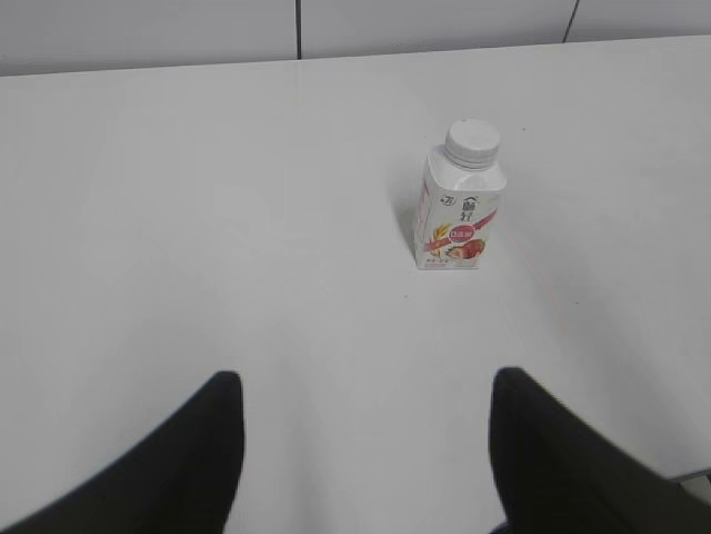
Identify the one closer to the camera: the bottle at (457, 213) or the surface at (557, 474). -> the surface at (557, 474)
Say how far the surface at (630, 160) is from the bottle at (457, 213). -> ~0.284 meters
Looking at this photo, is the surface at (411, 461) or the surface at (211, 340) farther from where the picture was taken? -> the surface at (211, 340)
